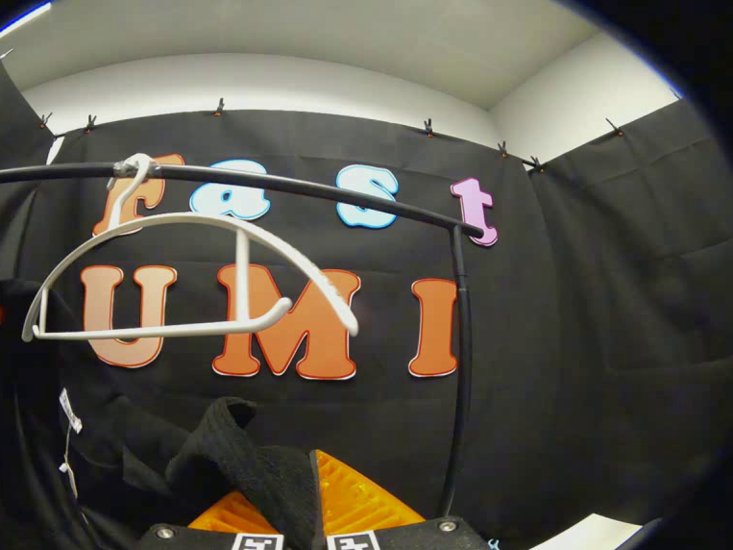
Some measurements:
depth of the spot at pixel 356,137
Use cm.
Somewhere near 99.8 centimetres.

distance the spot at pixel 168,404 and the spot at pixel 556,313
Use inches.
I'd say 51.0 inches.

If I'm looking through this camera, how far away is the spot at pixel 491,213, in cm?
Its depth is about 102.2 centimetres.

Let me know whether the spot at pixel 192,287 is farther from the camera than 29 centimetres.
yes

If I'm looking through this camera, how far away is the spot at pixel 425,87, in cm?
Maybe 188.6 centimetres.

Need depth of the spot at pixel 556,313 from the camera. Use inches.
Roughly 38.4 inches.

